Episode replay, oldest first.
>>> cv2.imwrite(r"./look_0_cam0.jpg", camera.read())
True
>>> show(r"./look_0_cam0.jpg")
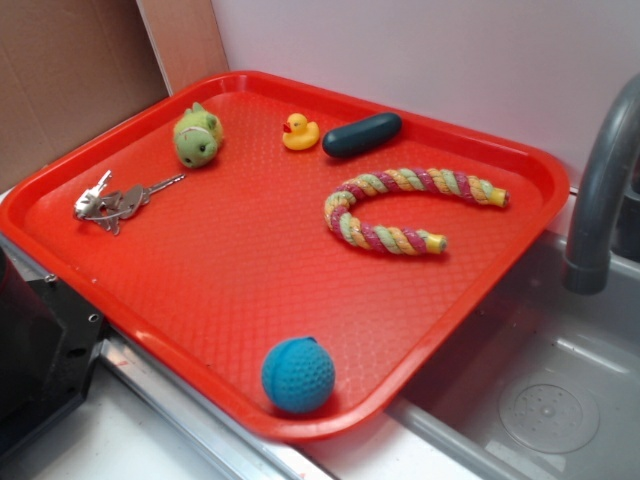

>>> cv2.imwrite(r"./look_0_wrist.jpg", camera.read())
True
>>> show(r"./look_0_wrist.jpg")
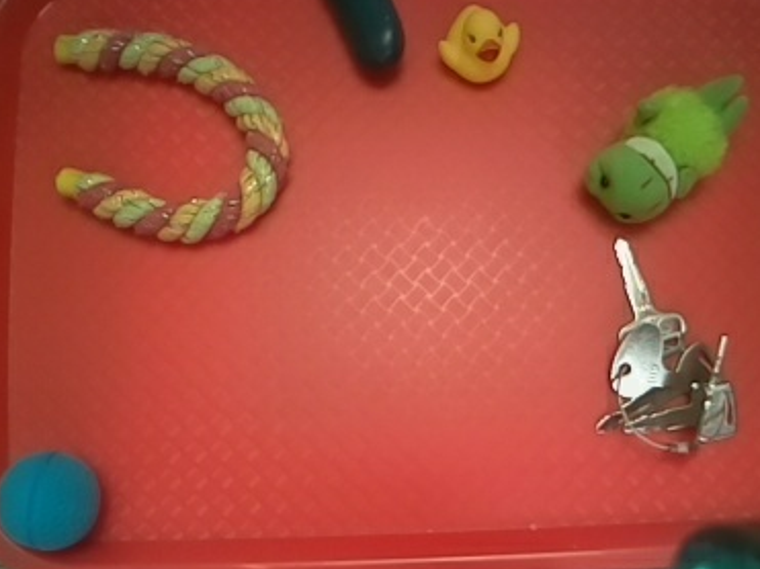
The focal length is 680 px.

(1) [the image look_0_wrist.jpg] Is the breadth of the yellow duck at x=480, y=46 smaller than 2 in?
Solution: yes
